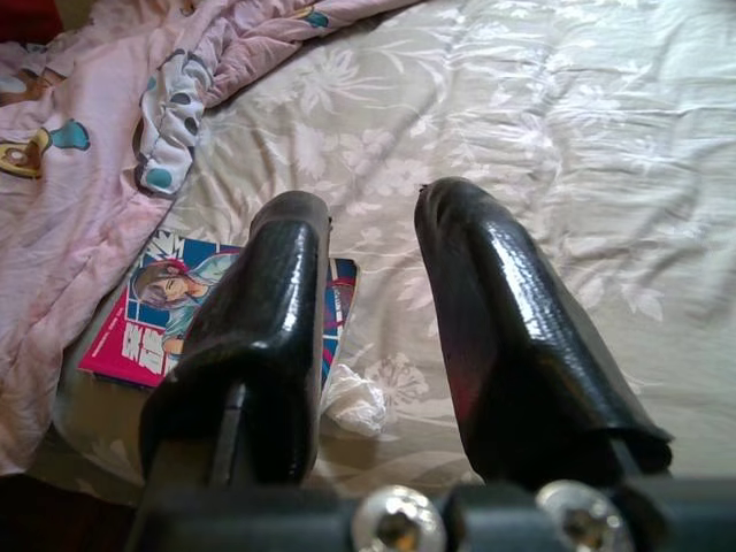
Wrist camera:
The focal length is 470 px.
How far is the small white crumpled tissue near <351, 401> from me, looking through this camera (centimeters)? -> Somewhere near 36.0 cm.
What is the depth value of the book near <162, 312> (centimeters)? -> I'd say 41.5 cm.
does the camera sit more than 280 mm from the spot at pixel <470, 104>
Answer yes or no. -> Yes
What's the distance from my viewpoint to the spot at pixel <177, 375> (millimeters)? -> It's about 66 mm away.
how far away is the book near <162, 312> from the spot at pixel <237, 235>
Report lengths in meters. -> Roughly 0.111 m.
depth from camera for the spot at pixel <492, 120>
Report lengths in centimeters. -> 58.2 cm or so.
